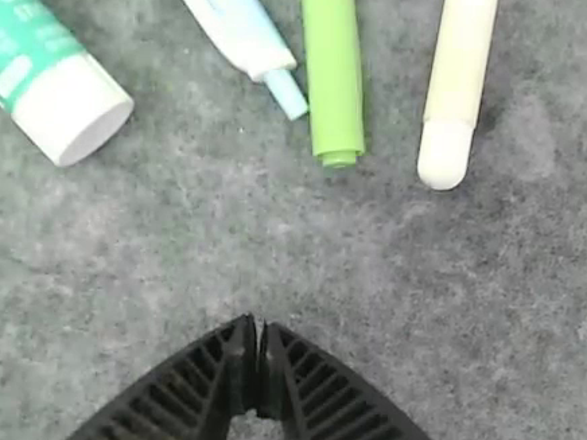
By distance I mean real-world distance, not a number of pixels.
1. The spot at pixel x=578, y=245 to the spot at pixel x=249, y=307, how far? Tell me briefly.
~0.083 metres
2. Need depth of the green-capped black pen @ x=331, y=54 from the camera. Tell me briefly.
Estimated at 0.132 metres.
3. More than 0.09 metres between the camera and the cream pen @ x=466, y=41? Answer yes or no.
Yes.
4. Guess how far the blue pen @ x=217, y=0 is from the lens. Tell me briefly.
Depth: 0.136 metres.
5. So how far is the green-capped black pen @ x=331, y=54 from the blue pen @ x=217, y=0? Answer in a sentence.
They're about 0.028 metres apart.
